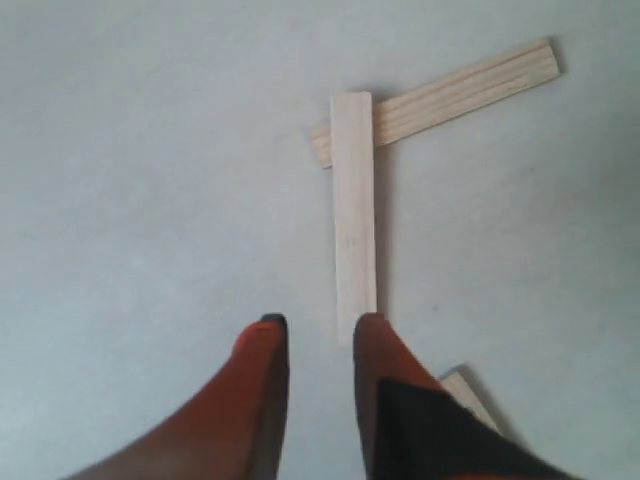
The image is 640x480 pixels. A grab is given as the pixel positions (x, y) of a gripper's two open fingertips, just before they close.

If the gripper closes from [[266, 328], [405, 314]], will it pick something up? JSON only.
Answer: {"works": false, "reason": "slips"}

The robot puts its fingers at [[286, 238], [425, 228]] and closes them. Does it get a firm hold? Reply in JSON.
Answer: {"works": true}

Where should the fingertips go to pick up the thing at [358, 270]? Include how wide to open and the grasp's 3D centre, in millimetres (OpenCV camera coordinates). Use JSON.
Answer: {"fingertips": [[310, 220], [399, 218]], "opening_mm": 38, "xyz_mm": [16, 1, 212]}

